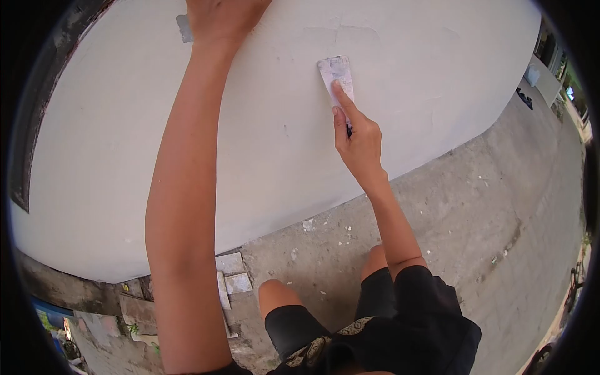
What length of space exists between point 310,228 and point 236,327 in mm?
622

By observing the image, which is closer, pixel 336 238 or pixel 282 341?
pixel 282 341

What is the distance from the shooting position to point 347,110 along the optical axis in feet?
0.823

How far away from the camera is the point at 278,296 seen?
22.55 inches

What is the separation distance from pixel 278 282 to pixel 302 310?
149 millimetres

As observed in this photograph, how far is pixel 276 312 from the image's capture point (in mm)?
519

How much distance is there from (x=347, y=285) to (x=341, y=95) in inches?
27.54

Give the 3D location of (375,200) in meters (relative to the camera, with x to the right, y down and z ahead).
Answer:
(0.115, 0.020, 0.304)

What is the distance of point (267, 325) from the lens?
0.514 meters

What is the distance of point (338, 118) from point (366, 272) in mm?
504

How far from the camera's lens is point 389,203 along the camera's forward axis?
11.78 inches

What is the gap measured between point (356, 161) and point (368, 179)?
1.43 inches

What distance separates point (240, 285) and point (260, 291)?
0.715 ft

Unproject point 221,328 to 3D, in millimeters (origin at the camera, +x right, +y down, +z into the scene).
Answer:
(-87, 145, 145)

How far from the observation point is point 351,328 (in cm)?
26.9

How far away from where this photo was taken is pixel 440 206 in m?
0.743

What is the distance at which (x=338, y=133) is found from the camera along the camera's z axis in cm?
27.6

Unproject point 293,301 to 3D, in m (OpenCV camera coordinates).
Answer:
(-0.040, 0.374, 0.559)

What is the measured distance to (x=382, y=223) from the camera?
312mm
